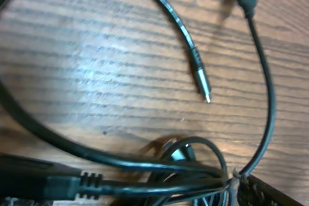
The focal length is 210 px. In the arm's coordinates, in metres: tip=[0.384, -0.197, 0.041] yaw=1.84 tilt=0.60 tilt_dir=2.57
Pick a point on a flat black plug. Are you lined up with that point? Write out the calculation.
Flat black plug: at (14, 179)
Spot straight below the gripper: (119, 158)
Offset right in the image ≈ -0.051 m
Offset up in the image ≈ 0.010 m, ignoring height (the point only appears below the landing spot because of the viewpoint)
Image right, in the arm's axes = (cos(yaw), sin(yaw)) = (cos(1.84), sin(1.84)) = (-0.266, 0.964)
Image up, in the arm's axes = (-sin(yaw), cos(yaw)) = (-0.964, -0.266)
Move = offset right × image right + offset up × image up = -0.051 × (-0.266, 0.964) + 0.010 × (-0.964, -0.266) = (0.004, -0.052) m
New position = tip + move = (0.384, -0.197) + (0.004, -0.052) = (0.388, -0.249) m
Distance to move = √(0.004² + (-0.052)²) = 0.052 m
Lined up (within 0.02 m)? 0.052 ≥ 0.02, so no
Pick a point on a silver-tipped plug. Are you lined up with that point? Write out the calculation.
Silver-tipped plug: at (201, 79)
Spot straight below the gripper: (119, 158)
Offset right in the image ≈ 0.067 m
Offset up in the image ≈ 0.052 m
Image right, in the arm's axes = (cos(yaw), sin(yaw)) = (cos(1.84), sin(1.84)) = (-0.266, 0.964)
Image up, in the arm's axes = (-sin(yaw), cos(yaw)) = (-0.964, -0.266)
Move = offset right × image right + offset up × image up = 0.067 × (-0.266, 0.964) + 0.052 × (-0.964, -0.266) = (-0.068, 0.051) m
New position = tip + move = (0.384, -0.197) + (-0.068, 0.051) = (0.316, -0.146) m
Distance to move = √((-0.068)² + 0.051²) = 0.085 m
Lined up (within 0.02 m)? 0.085 ≥ 0.02, so no
